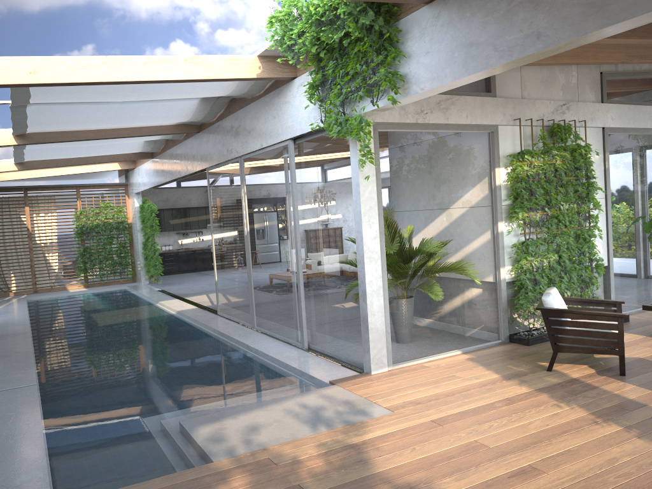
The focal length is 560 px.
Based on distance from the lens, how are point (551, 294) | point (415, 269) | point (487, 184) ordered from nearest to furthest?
point (551, 294), point (415, 269), point (487, 184)

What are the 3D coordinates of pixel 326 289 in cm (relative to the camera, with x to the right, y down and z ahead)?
(1, 55, 688)

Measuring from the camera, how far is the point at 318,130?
20.5 ft

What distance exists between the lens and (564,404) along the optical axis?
4725 mm

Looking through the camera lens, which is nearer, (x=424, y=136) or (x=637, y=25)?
(x=637, y=25)

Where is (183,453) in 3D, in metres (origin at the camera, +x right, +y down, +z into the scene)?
(-1.13, 1.65, 4.47)

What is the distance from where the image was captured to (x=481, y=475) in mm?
3596

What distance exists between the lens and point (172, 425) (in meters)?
5.10

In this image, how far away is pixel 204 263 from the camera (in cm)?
1998

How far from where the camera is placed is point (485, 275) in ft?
22.3

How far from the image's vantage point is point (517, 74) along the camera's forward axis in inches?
274

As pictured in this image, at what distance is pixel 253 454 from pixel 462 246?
360cm

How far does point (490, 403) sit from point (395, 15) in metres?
3.52

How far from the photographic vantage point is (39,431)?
496 cm

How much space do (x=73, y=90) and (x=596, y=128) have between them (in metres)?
6.72

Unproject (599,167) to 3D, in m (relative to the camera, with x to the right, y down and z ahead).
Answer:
(3.75, -1.05, 7.74)

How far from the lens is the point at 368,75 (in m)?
5.26

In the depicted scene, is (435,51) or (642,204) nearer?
(435,51)

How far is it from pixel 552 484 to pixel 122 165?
49.9 ft

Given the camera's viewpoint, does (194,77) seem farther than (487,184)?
No

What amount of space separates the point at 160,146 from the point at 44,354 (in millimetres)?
6231

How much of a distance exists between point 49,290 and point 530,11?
16304 millimetres

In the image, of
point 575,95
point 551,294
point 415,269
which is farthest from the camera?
point 575,95
